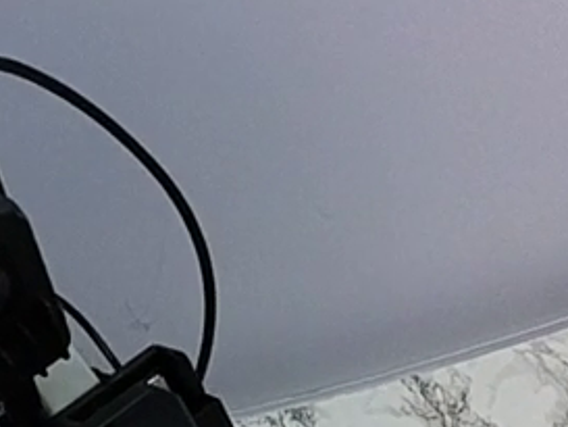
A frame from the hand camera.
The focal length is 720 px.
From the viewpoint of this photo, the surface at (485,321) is 78.4 cm away.
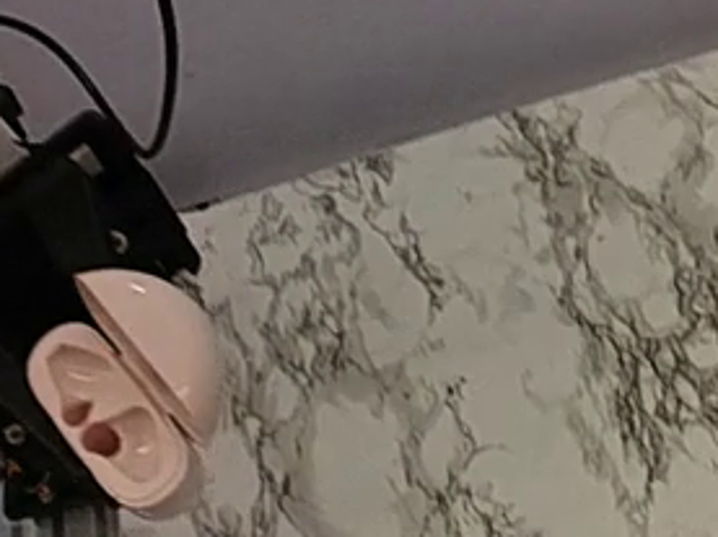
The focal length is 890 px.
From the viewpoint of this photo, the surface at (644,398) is 49.2 cm away.
